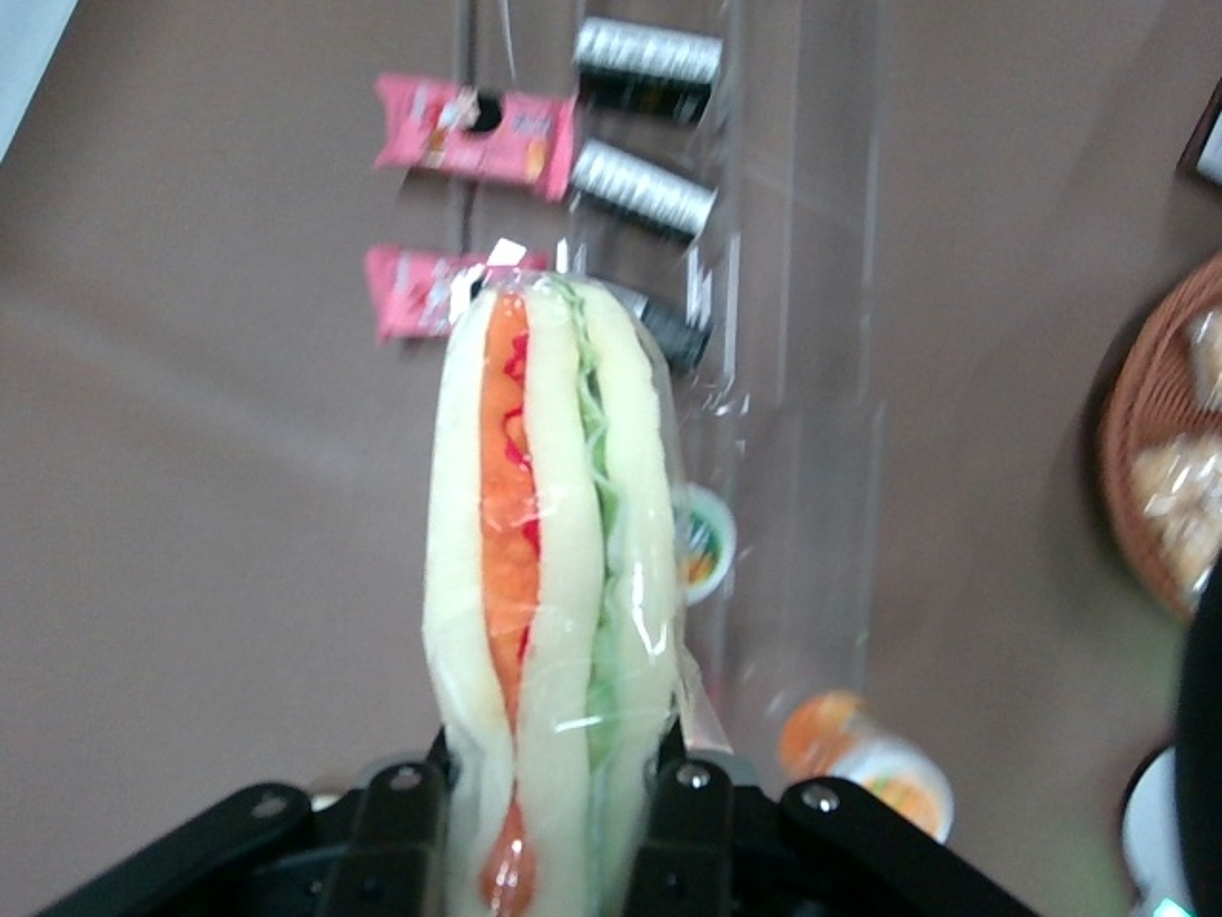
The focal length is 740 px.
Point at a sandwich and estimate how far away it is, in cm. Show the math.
Position in the image: (554, 640)
Endpoints: (426, 596), (680, 596)
Size in pixels = 680 - 426 = 254 px
Actual size ≈ 4.7 cm
Distance from the camera = focal length · actual size / size in pixels = 740 · 4.7 / 254 = 13.7 cm
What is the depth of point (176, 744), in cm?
53.0
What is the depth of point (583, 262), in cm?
52.0
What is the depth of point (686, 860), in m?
0.08
